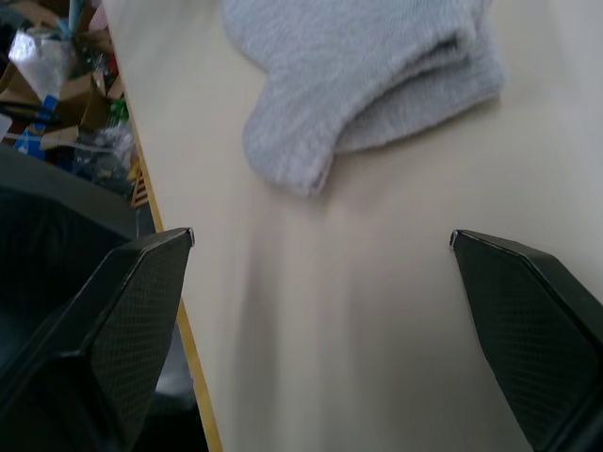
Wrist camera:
(1) distance from pixel <146, 79> to pixel <247, 24>? In centimeters, please. Answer in JSON.
Solution: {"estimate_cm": 10.7}
(2) which of pixel <426, 165> and pixel <326, 50> does the camera see from farther away
Answer in JSON.
Solution: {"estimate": "pixel <326, 50>"}
(3) Depth check: is pixel <366, 267> in front of pixel <138, 404> from the camera's point of view? Answer in JSON.
Solution: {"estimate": false}
(4) Estimate the true distance between pixel <366, 267> and pixel <138, 404>. In centimeters, please. Answer in JSON.
Solution: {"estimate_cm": 7.5}
(5) camera to pixel <146, 79> distance pls
In centimeters, please. Answer in JSON.
Solution: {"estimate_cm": 27.7}
(6) How far off is pixel <247, 24> from whoever took this picture? In centimeters, please. Answer in JSON.
Solution: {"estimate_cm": 21.3}
(7) What's the range from the camera to pixel <128, 310>? In centimeters, please. Answer in JSON.
Solution: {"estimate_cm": 6.4}
(8) dist pixel <426, 165> to pixel <326, 50>? In centimeters, please. Answer in JSON.
Solution: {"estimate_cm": 7.1}
